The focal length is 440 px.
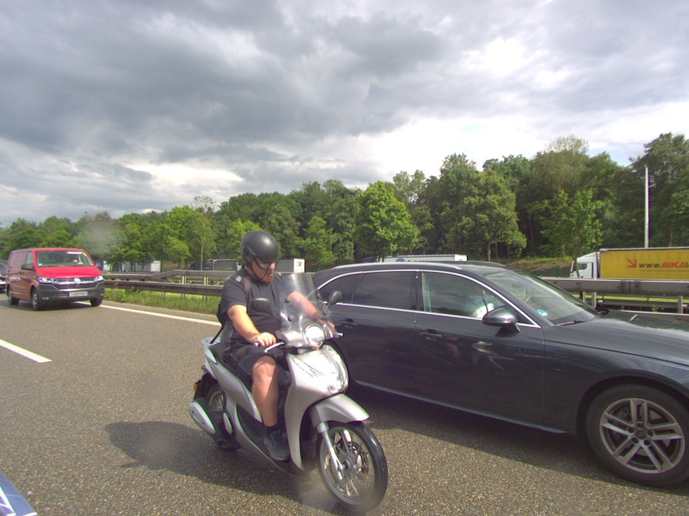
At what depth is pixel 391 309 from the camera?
4.23 metres

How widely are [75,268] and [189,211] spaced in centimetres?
6667

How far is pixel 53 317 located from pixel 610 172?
61.9 meters

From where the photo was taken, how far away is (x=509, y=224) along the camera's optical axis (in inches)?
2171

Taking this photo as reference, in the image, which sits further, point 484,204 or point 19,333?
point 484,204

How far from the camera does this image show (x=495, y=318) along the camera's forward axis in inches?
192

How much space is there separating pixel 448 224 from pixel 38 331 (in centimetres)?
6731

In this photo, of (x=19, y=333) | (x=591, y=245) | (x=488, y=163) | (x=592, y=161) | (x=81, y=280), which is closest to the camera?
(x=19, y=333)

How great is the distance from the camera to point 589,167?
190ft

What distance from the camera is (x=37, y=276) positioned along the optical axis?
13.5 meters

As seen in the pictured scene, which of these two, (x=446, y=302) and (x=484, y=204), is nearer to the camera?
(x=446, y=302)

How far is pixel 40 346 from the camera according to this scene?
7973 millimetres

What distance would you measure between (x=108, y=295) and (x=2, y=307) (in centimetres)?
323

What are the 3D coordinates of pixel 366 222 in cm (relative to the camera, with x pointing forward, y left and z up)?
(4565, -227, 356)

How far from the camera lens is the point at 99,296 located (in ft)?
47.8

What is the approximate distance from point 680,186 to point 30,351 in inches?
2141

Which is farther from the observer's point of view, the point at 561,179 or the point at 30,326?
the point at 561,179

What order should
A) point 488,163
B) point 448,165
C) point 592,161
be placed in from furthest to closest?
point 448,165 → point 488,163 → point 592,161

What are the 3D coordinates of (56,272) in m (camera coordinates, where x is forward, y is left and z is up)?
(13.84, 8.95, -0.43)

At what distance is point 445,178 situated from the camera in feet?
241

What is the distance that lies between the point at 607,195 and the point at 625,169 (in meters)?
3.68

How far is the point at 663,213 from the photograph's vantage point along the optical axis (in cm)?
4543

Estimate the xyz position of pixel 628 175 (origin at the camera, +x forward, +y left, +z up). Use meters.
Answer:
(52.10, -33.38, 9.38)
